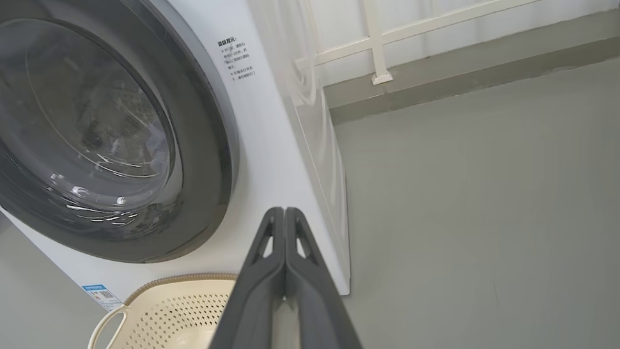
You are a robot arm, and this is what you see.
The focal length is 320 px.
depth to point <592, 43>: 98.7cm
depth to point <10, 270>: 101.6cm
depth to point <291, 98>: 40.6cm
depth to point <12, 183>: 44.2cm
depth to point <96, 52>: 36.3cm
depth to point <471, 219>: 65.8cm
